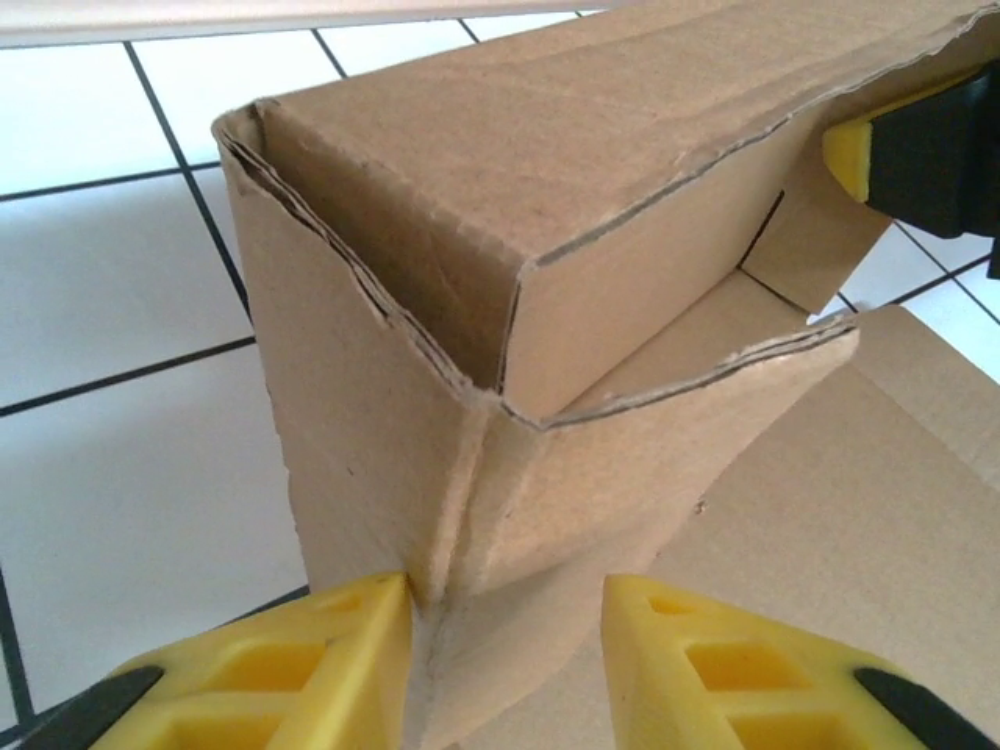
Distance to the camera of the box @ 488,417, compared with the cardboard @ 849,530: closer.
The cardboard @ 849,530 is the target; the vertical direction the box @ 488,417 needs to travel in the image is down.
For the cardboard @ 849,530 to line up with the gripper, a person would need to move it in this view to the left.
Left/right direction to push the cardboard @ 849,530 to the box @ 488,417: left.
